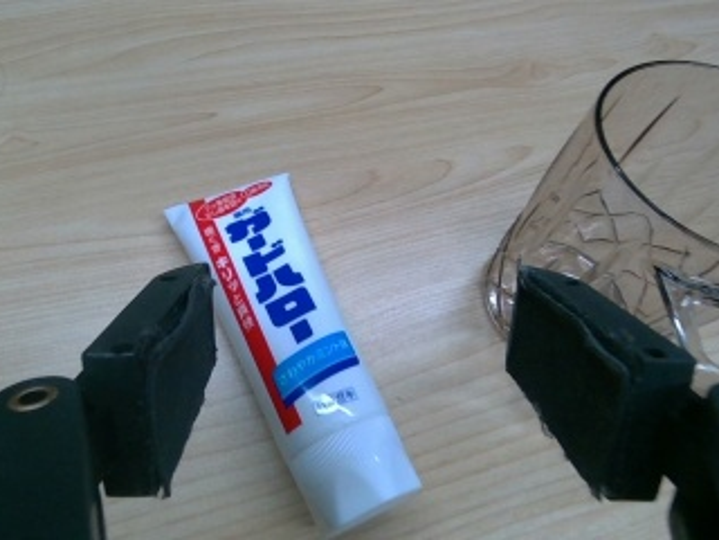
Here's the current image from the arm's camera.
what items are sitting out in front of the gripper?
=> a toothpaste tube and a clear glass
Distance of the spot at pixel <250, 507> relative to the tube at pixel <290, 338>? Tell me briefly.
=> Close to 0.064 m.
How far does the camera sit from the tube at pixel <290, 338>? Tell me briefly.
=> Close to 0.170 m.
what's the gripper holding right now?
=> nothing
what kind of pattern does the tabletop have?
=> light wood grain
what is distance of the spot at pixel <610, 273> to the camera
Tell me briefly.
=> 0.154 m from the camera.
